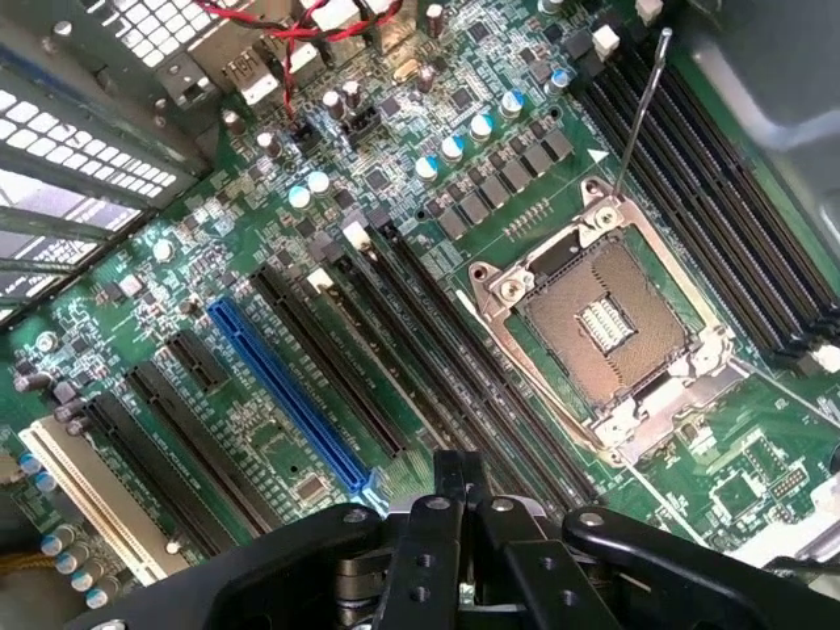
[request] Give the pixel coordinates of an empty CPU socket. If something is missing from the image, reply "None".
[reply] (610, 330)
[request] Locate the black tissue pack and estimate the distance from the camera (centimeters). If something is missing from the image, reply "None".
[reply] None
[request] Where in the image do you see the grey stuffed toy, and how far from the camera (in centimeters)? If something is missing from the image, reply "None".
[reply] None
